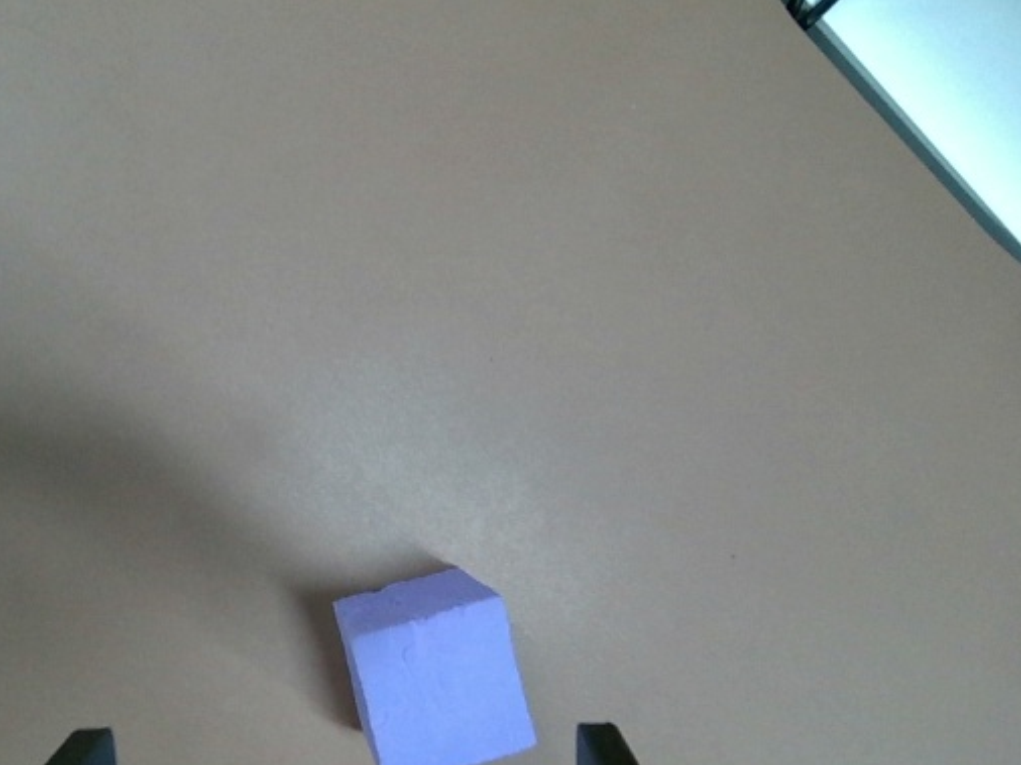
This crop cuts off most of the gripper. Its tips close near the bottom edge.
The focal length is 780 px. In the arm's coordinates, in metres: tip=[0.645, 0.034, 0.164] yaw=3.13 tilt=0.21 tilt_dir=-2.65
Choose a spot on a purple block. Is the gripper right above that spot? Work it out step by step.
Purple block: at (436, 677)
Spot straight below the gripper: (297, 587)
Error right in the picture ~ 0.046 m
Error up in the picture ~ -0.024 m
Picture right, in the arm's axes = (cos(yaw), sin(yaw)) = (cos(3.13), sin(3.13)) = (-1.000, 0.012)
Picture up, in the arm's axes = (-sin(yaw), cos(yaw)) = (-0.012, -1.000)
Move = error right * picture right + error up * picture up = 0.046 * (-1.000, 0.012) + (-0.024) * (-0.012, -1.000) = (-0.046, 0.025) m
New position = tip + move = (0.645, 0.034) + (-0.046, 0.025) = (0.599, 0.059) m
Distance to move = sqrt((-0.046)**2 + 0.025**2) = 0.052 m
Lined up (within 0.02 m)? 0.052 >= 0.02, so no
